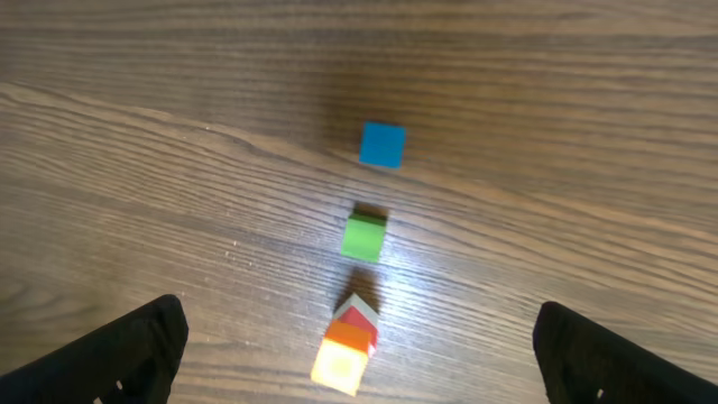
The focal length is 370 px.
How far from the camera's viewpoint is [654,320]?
10.11 inches

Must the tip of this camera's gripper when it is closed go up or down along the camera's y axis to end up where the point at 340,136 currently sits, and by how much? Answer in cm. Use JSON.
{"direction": "up", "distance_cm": 8.0}

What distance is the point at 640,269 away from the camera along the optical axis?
0.255 m

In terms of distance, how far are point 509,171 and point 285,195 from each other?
164 mm

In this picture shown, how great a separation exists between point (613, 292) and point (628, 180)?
0.262ft

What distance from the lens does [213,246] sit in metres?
0.287

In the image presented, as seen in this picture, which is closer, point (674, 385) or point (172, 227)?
point (674, 385)

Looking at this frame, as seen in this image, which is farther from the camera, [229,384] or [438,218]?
[229,384]

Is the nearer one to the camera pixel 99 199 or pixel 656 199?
pixel 656 199

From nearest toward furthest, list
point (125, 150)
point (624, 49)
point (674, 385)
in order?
1. point (674, 385)
2. point (624, 49)
3. point (125, 150)

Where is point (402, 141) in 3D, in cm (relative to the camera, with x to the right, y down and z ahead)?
(2.8, -4.1, 23.7)

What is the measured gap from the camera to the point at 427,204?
0.265m

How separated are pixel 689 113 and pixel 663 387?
0.262 m

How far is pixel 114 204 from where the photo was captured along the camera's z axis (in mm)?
293

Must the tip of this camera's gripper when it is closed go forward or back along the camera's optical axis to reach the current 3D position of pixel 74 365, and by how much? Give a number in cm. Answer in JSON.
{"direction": "back", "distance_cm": 3.2}

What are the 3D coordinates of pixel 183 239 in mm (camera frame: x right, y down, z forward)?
(-139, 27, 289)

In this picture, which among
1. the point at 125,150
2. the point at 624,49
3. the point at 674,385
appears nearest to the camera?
the point at 674,385

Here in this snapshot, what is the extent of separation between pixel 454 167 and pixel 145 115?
0.239 metres

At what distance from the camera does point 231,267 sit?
287 mm

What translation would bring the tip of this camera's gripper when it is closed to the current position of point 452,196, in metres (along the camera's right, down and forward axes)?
(0.066, -0.035, 0.165)

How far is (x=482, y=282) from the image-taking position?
267 mm

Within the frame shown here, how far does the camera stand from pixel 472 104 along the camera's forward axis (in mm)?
255

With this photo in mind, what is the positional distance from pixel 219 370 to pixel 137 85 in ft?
0.773

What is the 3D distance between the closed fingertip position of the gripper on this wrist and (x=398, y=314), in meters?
0.189

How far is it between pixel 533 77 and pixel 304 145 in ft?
0.547

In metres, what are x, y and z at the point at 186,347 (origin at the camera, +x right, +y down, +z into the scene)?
(-0.142, 0.116, 0.299)

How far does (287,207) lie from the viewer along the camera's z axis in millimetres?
277
